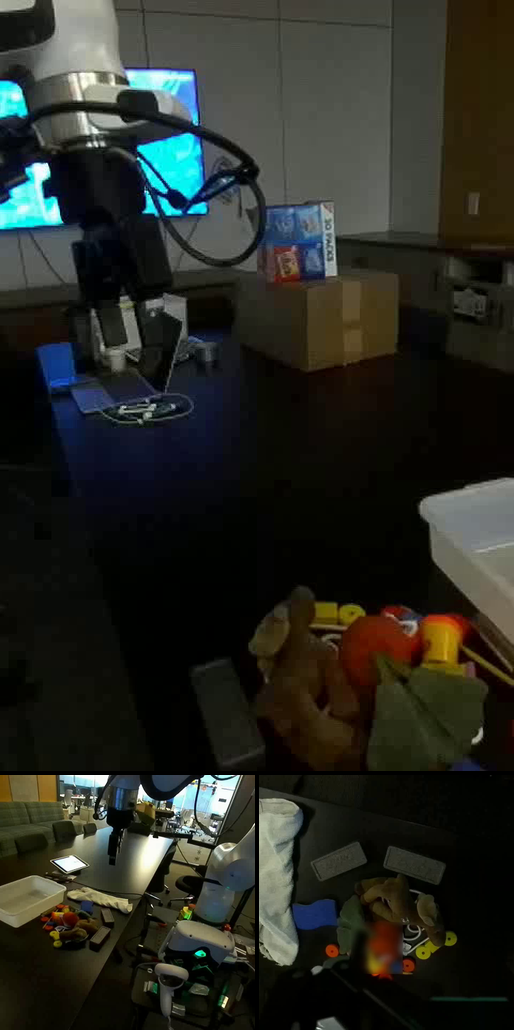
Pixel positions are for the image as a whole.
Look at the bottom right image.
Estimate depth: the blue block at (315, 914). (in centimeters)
64.3
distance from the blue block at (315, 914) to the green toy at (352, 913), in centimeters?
11.2
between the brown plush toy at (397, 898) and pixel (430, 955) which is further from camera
pixel (430, 955)
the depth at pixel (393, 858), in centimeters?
55.0
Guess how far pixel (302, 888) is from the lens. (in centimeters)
63.8
